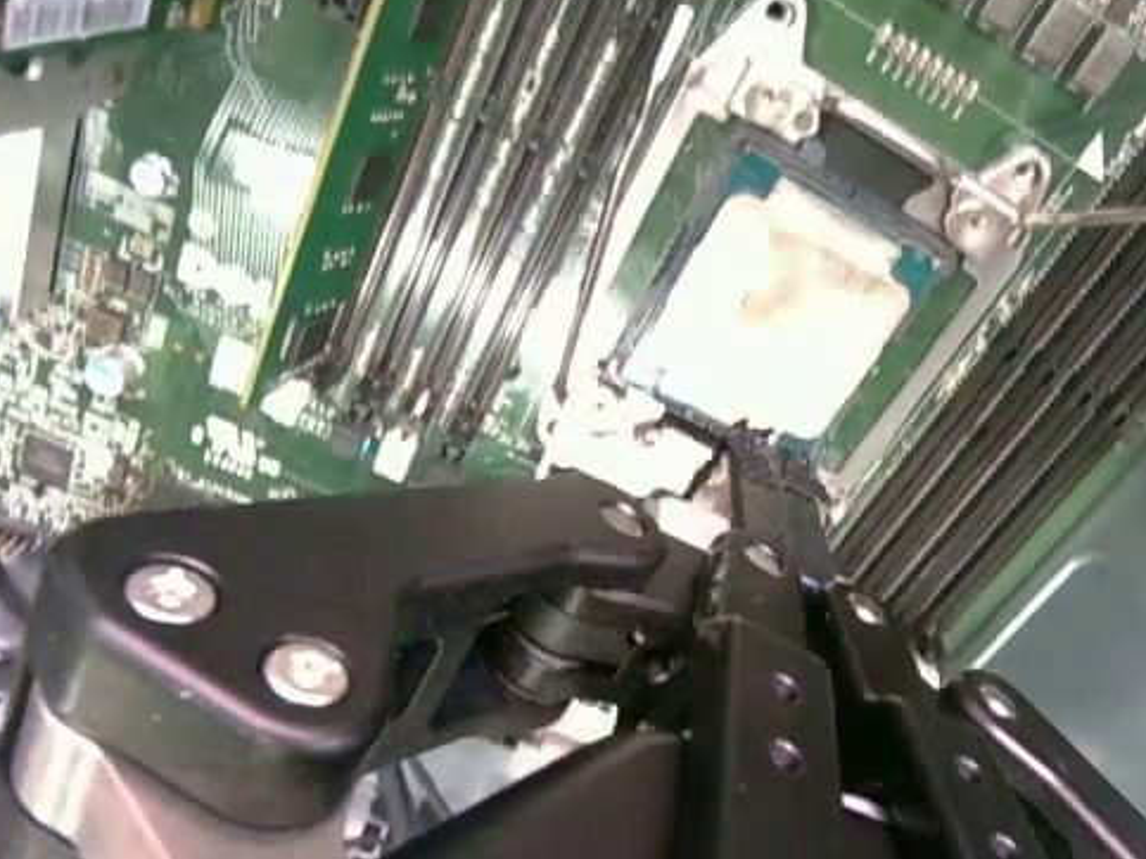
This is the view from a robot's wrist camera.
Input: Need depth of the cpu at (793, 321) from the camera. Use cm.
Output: 18.9 centimeters
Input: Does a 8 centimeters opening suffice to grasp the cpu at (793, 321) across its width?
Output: yes
